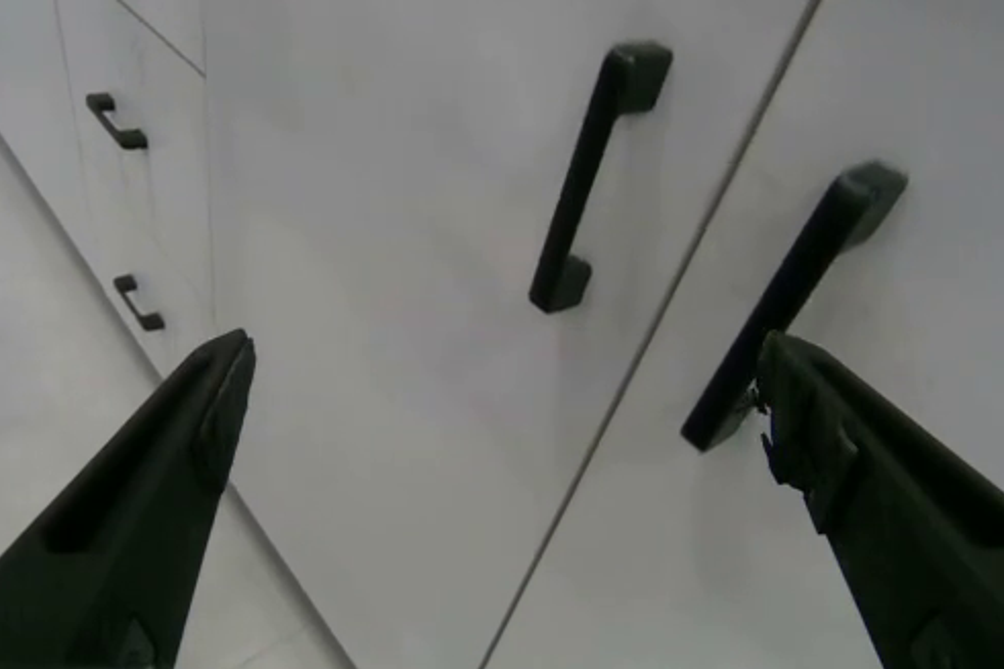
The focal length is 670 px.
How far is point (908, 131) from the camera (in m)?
0.16
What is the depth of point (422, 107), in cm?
29.8
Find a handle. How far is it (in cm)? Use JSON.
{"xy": [634, 70], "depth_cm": 19.6}
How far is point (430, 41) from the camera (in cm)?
28.0
